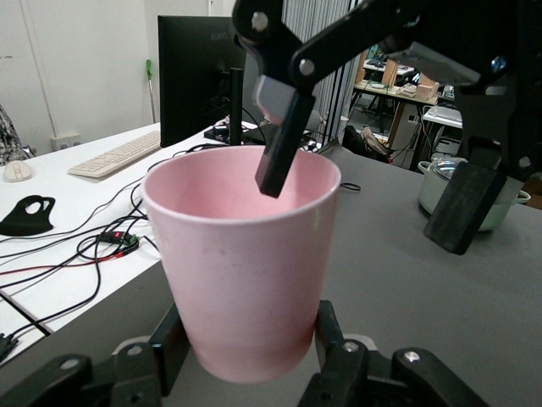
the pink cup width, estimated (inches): 2
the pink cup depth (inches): 4
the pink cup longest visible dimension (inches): 4
